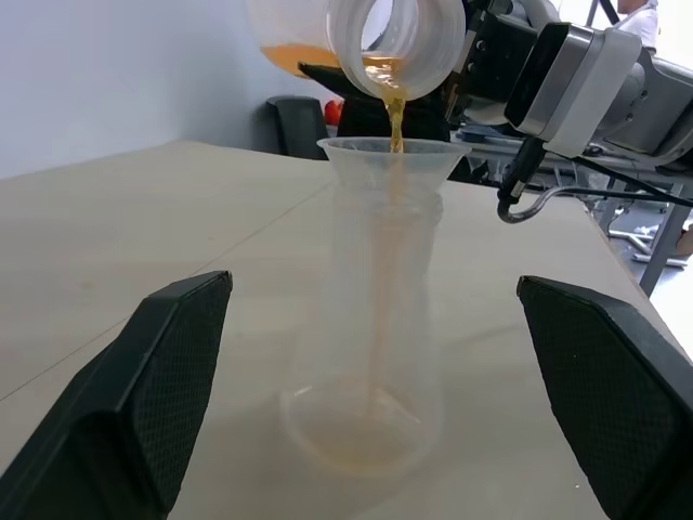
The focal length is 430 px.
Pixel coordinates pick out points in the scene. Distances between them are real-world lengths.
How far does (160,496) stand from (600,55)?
200 mm

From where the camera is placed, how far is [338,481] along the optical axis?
0.676 ft

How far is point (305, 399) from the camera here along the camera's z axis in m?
0.252

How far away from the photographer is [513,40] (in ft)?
0.594

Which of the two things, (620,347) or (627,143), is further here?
(627,143)

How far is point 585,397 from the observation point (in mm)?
72

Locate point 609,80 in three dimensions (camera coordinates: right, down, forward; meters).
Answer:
(0.105, -0.072, 0.169)

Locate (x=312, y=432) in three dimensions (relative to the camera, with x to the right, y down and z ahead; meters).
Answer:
(-0.019, 0.093, 0.232)

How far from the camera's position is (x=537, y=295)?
0.309 ft

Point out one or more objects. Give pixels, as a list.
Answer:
- funnel [390, 157]
- bottle [374, 359]

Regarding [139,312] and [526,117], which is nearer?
[139,312]

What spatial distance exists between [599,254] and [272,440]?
0.480 m

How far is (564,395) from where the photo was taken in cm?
7.9

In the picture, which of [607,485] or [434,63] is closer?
[607,485]

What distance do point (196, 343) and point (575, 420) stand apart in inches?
2.74

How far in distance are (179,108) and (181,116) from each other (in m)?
0.014

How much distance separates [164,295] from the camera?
7.7 centimetres

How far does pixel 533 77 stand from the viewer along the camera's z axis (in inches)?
7.05
